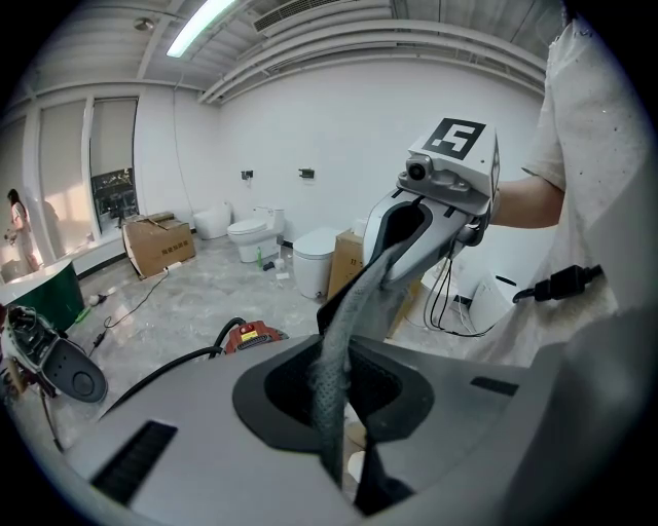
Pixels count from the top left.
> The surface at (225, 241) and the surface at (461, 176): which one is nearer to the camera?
The surface at (461, 176).
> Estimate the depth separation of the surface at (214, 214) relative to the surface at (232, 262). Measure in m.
0.513 meters.
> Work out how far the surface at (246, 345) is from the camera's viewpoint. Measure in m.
0.441 meters.
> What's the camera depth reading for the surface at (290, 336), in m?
1.002 meters.
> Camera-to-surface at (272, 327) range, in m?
1.043 meters.
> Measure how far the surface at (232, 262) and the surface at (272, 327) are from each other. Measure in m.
1.140 meters.
